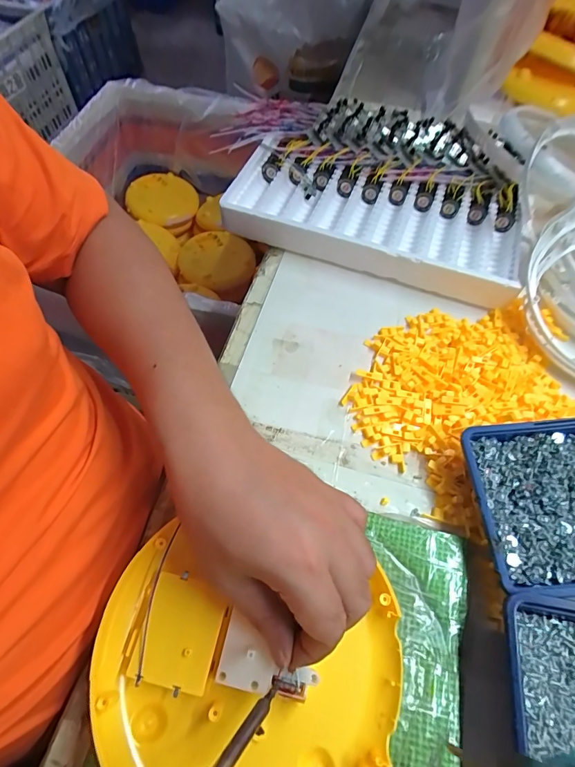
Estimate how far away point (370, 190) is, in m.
0.453
